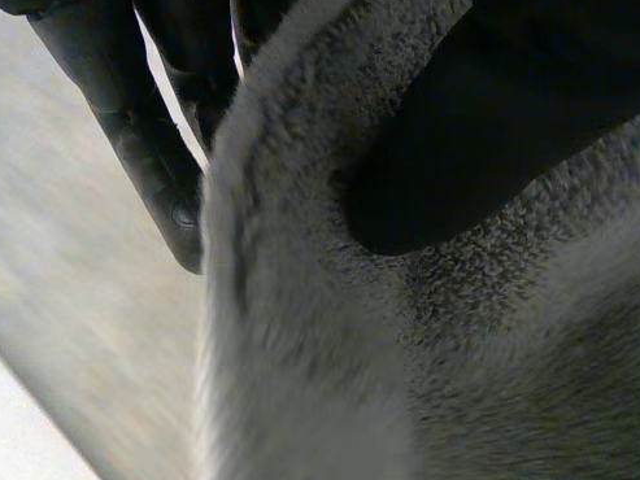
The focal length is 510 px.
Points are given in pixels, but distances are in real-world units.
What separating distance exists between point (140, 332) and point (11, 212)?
0.269m

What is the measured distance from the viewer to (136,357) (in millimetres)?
705

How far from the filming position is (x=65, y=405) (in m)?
0.712

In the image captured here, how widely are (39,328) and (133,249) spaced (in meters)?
0.179

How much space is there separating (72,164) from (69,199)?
0.050 meters

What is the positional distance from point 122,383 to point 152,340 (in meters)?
0.072

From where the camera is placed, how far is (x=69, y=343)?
0.723 metres

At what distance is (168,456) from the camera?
680mm

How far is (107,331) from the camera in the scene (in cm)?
71.6

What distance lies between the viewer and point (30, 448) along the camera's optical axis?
2.184 ft

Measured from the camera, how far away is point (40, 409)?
0.713 meters

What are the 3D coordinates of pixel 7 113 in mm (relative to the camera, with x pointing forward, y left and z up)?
(772, 458, 185)

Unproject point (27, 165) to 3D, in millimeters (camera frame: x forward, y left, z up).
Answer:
(761, 424, 108)

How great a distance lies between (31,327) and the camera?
2.413 ft

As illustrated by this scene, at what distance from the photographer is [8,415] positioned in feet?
2.243

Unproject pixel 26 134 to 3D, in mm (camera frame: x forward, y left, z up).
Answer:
(764, 426, 153)

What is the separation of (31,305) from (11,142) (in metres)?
0.242
